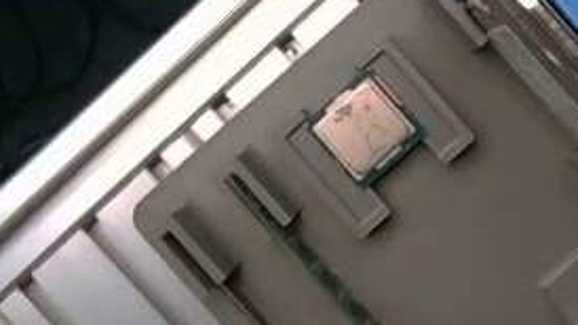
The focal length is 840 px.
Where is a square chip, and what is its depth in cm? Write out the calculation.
Pixel: (368, 129)
Edge pixels: (337, 97), (393, 159)
Size in the image = √((393 − 337)² + (159 − 97)²) = 84 px
Actual size ≈ 3.5 cm
Distance = focal length × actual size / size in the image = 840 × 3.5 / 84 = 35.0 cm
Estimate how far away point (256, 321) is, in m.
0.346
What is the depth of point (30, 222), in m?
0.370
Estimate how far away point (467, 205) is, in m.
0.359
